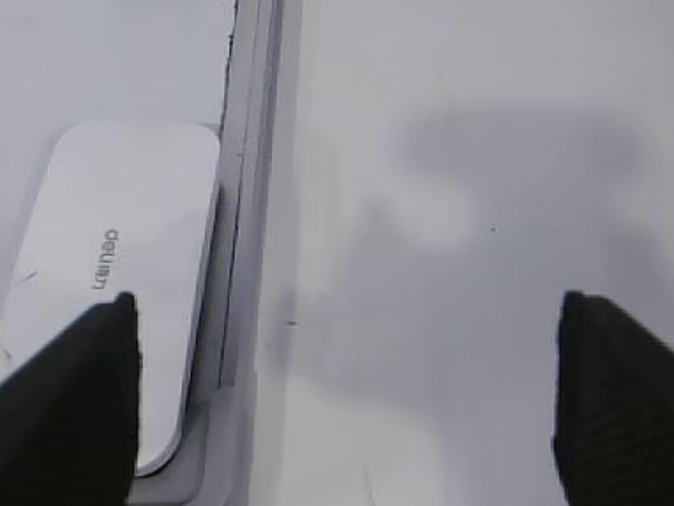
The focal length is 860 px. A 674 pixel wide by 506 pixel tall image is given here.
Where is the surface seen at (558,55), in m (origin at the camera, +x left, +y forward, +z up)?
(-0.104, 0.399, 0.093)

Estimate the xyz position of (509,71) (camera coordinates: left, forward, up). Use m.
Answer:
(-0.080, 0.394, 0.084)

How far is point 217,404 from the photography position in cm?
29.8

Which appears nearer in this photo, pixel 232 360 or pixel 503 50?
pixel 232 360

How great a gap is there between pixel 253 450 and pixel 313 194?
108 mm

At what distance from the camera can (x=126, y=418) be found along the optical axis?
0.114 meters

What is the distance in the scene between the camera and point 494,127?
1.243 feet

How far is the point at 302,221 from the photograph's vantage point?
0.356 m

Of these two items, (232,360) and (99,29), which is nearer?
(232,360)

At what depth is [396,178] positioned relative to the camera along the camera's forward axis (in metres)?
0.366

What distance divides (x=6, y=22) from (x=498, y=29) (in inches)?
9.00

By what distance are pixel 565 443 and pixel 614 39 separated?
32.8 cm

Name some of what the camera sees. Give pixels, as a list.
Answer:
- eraser (110, 288)

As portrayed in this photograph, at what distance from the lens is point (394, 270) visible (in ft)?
1.132

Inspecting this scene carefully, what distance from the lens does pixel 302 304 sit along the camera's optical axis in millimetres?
339

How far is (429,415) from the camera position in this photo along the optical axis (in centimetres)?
31.8

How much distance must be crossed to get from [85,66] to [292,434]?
18.6 centimetres
